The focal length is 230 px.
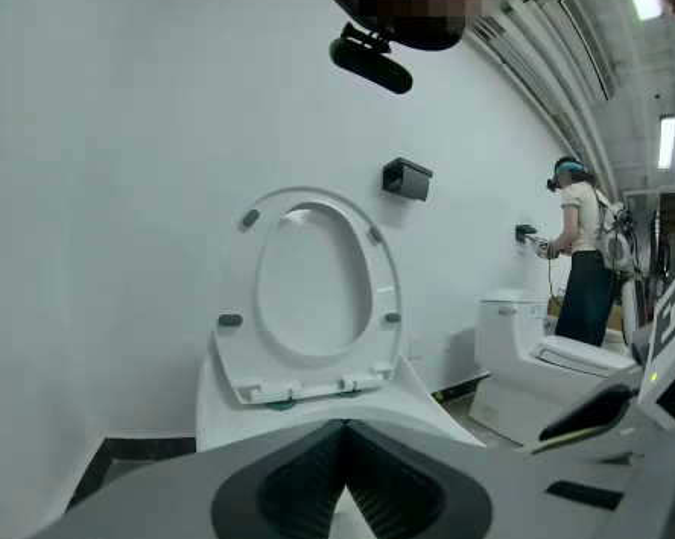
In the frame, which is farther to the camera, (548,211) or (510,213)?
(548,211)

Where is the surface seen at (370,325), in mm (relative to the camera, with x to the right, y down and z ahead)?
(63, 109, 431)

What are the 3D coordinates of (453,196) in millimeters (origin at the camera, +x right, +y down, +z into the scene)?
(570, -378, 1061)

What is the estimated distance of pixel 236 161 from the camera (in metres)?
0.674

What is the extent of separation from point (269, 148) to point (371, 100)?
0.501 meters

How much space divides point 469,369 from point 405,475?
1354 millimetres

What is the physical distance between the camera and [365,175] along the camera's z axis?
0.858 meters

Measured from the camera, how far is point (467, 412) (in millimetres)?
905

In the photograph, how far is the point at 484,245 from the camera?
1.165m

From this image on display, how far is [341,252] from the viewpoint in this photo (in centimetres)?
47.9

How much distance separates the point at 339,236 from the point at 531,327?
99.4 cm

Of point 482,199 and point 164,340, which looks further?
point 482,199

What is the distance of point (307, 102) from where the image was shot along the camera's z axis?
2.522 feet

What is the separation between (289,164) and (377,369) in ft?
2.230

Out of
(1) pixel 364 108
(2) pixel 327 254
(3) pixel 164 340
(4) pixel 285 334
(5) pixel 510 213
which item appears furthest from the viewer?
(5) pixel 510 213

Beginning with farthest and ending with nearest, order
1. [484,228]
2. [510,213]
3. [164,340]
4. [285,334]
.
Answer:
[510,213] > [484,228] > [164,340] > [285,334]

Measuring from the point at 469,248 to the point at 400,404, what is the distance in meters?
1.002

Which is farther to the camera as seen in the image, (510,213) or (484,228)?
(510,213)

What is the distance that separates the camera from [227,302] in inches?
13.59

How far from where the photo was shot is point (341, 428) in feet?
0.289

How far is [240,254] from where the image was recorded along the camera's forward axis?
1.236ft

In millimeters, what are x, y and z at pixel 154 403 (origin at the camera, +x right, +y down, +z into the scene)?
(-577, 387, 529)

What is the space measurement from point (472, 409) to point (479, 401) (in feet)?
0.202
